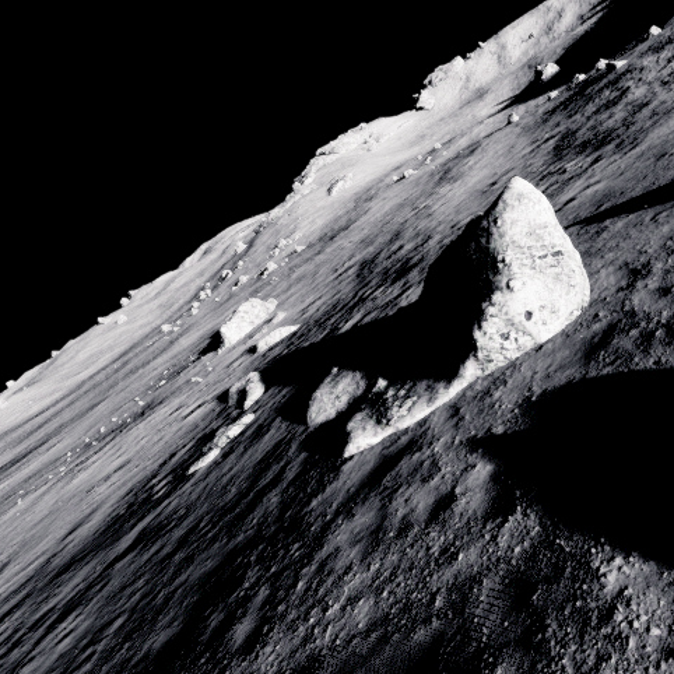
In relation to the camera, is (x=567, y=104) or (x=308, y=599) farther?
(x=567, y=104)

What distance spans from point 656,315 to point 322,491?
6.77 meters

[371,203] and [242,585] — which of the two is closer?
[242,585]

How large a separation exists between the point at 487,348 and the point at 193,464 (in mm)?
12125

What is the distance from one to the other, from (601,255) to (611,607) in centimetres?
869

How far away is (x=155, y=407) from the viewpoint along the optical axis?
3229cm

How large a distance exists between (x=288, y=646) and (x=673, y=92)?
104ft

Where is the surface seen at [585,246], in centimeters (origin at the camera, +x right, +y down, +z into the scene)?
(654, -239, 1138)

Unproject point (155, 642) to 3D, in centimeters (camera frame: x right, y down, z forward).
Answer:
(-324, 549, 841)

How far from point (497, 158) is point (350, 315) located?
30311mm

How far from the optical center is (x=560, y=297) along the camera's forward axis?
8.37 metres

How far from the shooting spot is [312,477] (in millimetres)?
9948

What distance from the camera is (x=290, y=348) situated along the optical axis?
24.7 metres

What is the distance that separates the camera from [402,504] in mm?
7009

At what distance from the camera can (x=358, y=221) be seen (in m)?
64.0

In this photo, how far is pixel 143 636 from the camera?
29.2ft

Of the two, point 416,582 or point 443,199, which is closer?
point 416,582

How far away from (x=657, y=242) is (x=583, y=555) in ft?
24.9

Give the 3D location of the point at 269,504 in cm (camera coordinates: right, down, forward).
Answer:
(-150, 374, 1027)

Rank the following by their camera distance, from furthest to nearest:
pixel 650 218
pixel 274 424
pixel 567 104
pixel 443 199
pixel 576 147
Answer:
pixel 567 104 → pixel 443 199 → pixel 576 147 → pixel 274 424 → pixel 650 218

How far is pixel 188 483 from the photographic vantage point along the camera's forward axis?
15.5 metres

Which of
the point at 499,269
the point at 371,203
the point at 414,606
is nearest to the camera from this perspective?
the point at 414,606

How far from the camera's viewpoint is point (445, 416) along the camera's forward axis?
8.44m
